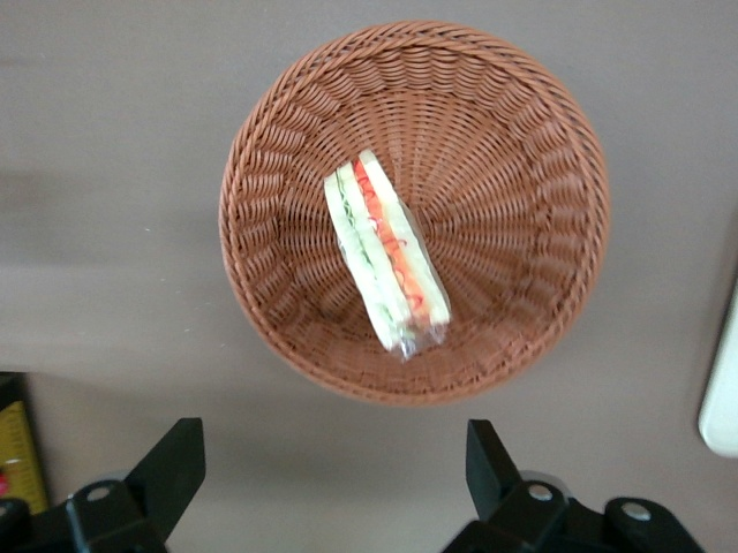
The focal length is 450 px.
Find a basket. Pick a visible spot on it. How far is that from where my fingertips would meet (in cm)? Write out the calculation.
Where the fingertips would meet: at (338, 425), depth: about 16.3 cm
Basket: at (519, 173), depth: about 36.4 cm
Ahead = object depth - fingertip depth = 36.4 - 16.3 = 20.1 cm
Right of the fingertips: about 13.2 cm
Down from the fingertips: about -14.1 cm
Distance = sqrt(ahead^2 + right^2 + down^2) = sqrt(20.1^2 + 13.2^2 + (-14.1)^2) = 27.9 cm
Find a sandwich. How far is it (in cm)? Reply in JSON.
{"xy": [386, 259], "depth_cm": 30.0}
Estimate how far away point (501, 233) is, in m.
0.38
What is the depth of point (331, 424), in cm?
45.5
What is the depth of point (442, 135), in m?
0.35
